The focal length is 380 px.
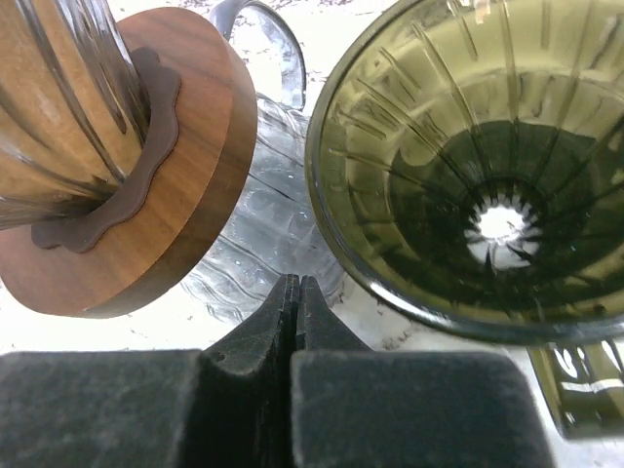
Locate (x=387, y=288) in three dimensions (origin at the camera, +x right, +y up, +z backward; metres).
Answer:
(0.018, -0.012, -0.093)

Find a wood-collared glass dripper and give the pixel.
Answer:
[147, 175]

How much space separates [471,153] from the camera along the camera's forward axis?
0.15 m

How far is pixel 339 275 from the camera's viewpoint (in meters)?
0.18

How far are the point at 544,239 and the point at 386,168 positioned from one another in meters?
0.07

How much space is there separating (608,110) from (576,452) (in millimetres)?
113

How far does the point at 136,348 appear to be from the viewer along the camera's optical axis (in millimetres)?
225

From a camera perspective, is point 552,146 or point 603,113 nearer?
point 603,113

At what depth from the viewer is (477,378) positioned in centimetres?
3.1

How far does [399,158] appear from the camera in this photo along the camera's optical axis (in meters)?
0.14

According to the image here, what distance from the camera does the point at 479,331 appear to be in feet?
0.27

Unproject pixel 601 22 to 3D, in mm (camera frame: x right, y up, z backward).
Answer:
(76, 57, -100)

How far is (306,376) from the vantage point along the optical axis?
31 mm

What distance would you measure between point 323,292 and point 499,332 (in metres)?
0.11

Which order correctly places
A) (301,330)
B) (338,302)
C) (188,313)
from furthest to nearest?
(188,313) > (338,302) > (301,330)

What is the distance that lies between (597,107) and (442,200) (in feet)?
0.20

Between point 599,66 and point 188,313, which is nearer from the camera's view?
point 599,66

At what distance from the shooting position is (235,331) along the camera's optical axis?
0.09 meters
